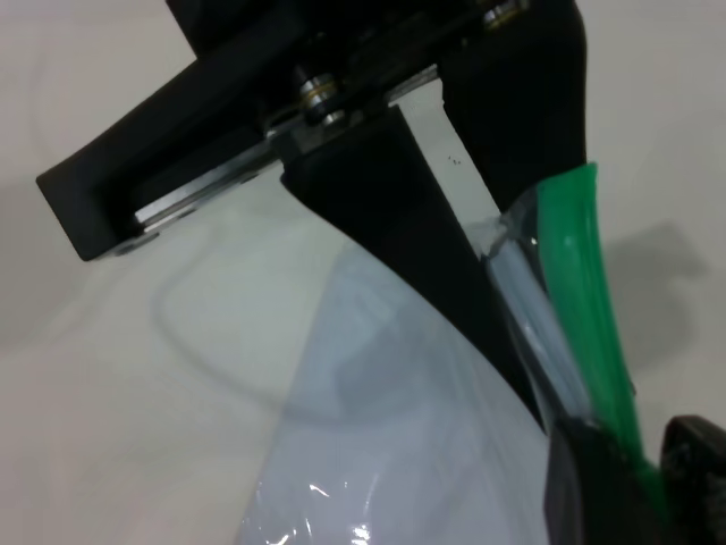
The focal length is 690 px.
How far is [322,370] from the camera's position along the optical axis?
29.1 centimetres

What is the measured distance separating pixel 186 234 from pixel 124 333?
0.057 m

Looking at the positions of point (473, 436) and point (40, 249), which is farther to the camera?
point (40, 249)

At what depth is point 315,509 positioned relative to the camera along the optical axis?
0.268 metres

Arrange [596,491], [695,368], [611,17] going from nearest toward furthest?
1. [596,491]
2. [695,368]
3. [611,17]

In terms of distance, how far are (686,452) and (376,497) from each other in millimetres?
161

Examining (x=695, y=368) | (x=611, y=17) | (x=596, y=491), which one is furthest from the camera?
(x=611, y=17)

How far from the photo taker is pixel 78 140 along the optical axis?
403 millimetres

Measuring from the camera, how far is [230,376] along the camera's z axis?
0.304 metres

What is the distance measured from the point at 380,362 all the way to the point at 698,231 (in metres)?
0.132

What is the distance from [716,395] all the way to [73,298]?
0.961ft

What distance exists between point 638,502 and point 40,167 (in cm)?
39.1

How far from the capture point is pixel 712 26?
0.300 metres

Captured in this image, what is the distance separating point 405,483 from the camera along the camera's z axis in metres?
0.261

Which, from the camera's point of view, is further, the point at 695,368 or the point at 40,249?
the point at 40,249

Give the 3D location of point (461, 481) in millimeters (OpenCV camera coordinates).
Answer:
(38, 75, 255)

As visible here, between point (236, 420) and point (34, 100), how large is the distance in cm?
26.3

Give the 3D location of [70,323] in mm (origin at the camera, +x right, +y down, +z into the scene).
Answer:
(-143, 22, 348)

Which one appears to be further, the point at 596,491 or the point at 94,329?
the point at 94,329

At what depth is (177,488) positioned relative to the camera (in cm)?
29.1

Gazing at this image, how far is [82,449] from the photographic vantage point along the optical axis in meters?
0.315

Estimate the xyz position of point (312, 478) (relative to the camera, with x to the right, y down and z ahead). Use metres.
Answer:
(-0.017, 0.079, 0.273)

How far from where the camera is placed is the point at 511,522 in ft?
0.803
